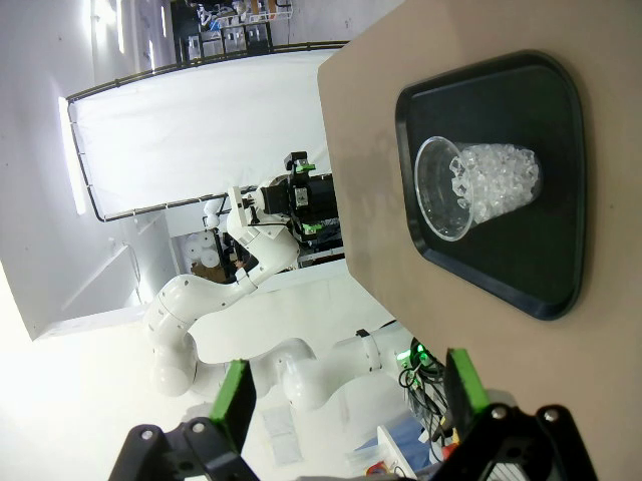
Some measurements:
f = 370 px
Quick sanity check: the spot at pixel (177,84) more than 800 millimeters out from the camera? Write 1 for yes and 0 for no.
1
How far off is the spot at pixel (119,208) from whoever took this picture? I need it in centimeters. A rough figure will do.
The depth is 213 centimeters.
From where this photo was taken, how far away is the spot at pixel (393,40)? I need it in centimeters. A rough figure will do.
The depth is 55 centimeters.
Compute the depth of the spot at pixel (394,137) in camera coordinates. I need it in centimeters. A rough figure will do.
I'd estimate 66 centimeters.
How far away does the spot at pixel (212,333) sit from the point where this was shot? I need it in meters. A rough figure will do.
Maybe 1.36 meters.
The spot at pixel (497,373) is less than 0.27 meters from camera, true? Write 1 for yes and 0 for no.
0
